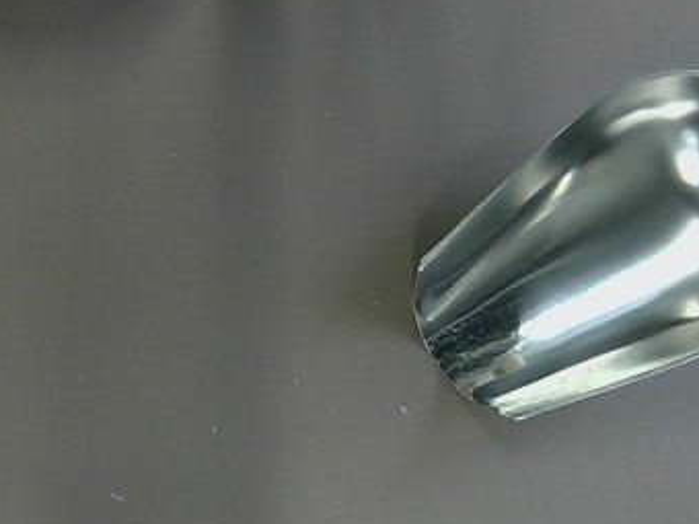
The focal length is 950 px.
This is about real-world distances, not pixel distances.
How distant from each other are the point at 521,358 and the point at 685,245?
7.0 cm

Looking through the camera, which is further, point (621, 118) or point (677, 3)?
point (677, 3)

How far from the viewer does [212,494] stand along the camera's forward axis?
1.200 ft

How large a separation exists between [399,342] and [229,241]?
0.256ft

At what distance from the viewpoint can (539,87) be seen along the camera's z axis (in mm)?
380

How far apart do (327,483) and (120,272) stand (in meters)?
0.117

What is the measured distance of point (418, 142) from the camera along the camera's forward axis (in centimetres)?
37.8

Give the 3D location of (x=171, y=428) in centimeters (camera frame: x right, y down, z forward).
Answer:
(-7.0, 6.6, 36.9)

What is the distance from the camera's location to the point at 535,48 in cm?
38.1

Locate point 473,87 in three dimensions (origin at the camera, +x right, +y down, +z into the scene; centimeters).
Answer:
(4.8, -6.8, 38.0)

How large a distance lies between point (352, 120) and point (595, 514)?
0.180 meters

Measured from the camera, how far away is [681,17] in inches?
15.00

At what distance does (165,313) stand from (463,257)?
0.389ft

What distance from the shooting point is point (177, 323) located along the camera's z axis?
373 mm

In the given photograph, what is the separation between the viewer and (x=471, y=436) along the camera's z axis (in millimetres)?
366

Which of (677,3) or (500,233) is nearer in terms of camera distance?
(500,233)

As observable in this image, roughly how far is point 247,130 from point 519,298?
0.125 meters

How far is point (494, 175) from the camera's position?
14.83 inches

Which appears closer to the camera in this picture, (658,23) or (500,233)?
(500,233)

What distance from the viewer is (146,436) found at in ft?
1.209

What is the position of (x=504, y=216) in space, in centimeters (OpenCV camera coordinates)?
(5.6, -1.6, 35.1)
